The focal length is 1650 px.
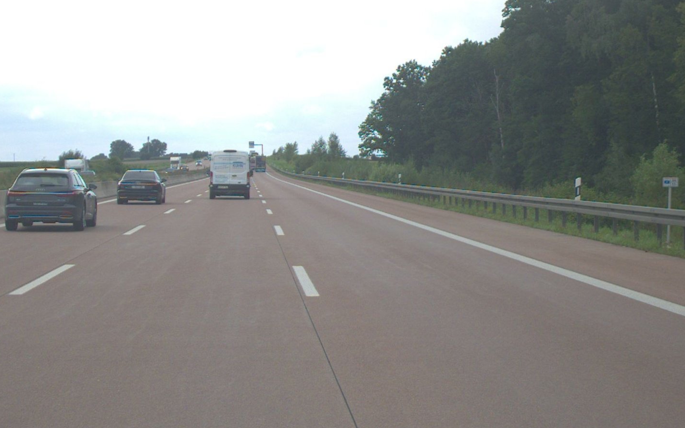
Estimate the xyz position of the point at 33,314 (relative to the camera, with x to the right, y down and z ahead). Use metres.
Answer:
(-3.17, 1.03, 16.87)

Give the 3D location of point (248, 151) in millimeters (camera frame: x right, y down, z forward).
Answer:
(-4528, -2992, 79792)

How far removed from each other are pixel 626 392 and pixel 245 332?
15.7 ft

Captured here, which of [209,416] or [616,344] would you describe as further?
[616,344]

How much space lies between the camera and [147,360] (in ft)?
42.7

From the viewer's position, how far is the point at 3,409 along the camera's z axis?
33.9 ft

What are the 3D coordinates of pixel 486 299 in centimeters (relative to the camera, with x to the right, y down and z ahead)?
(166, 99, 1917)

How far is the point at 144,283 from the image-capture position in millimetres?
21252

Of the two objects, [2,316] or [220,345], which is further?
[2,316]

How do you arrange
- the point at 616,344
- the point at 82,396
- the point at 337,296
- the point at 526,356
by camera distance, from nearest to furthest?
the point at 82,396
the point at 526,356
the point at 616,344
the point at 337,296

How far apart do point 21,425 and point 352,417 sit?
200 cm

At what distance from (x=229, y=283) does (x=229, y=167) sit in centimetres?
5824

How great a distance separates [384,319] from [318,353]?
10.7 feet

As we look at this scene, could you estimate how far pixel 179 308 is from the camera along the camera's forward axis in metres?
17.8

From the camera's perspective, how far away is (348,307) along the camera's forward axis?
59.6 ft

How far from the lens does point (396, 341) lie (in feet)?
48.1

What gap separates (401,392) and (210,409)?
1529mm

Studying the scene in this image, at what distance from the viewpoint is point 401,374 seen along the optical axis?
12234 mm

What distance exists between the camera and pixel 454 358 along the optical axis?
44.0 ft

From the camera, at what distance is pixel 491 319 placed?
16.8m

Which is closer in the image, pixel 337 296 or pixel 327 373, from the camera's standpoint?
pixel 327 373

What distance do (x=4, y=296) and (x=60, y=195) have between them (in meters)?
17.4

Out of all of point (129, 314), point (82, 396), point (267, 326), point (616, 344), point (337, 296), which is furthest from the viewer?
point (337, 296)
